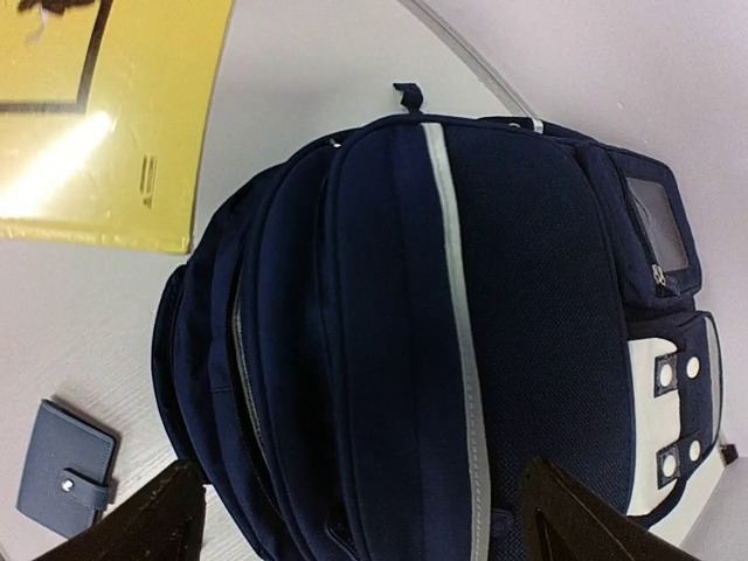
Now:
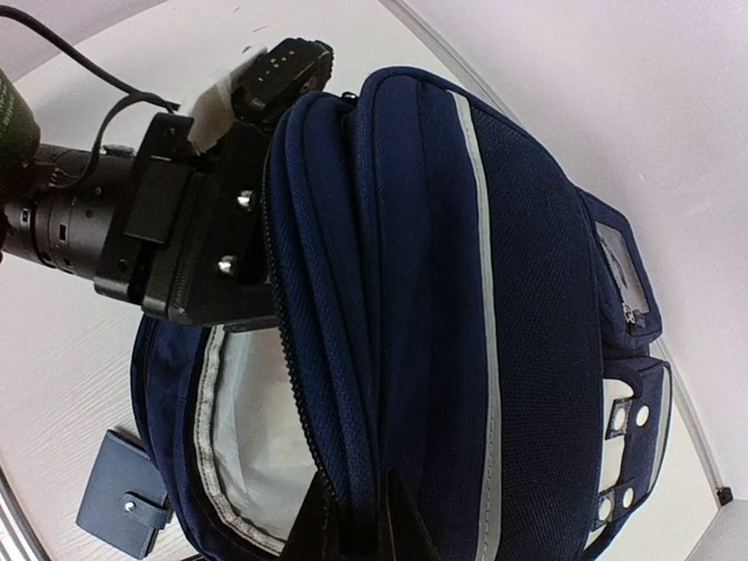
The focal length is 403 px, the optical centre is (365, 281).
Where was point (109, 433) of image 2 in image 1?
[44, 402]
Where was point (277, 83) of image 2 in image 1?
moved
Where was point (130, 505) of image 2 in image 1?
[68, 484]
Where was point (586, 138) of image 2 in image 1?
[560, 70]
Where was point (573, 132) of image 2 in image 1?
[546, 66]
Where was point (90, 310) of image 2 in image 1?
[27, 270]
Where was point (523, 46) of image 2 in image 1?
out of view
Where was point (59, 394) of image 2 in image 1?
out of view
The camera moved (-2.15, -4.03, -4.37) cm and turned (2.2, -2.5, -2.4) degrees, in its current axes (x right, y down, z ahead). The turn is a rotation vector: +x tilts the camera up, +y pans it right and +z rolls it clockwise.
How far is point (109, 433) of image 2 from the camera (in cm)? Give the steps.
Same point in image 1: (44, 402)
Lens distortion: too large to triangulate
Depth by eye ≈ 29.3 cm
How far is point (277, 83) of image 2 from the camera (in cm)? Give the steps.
Same point in image 1: it moved, so can't triangulate
Depth by eye ≈ 16.0 cm
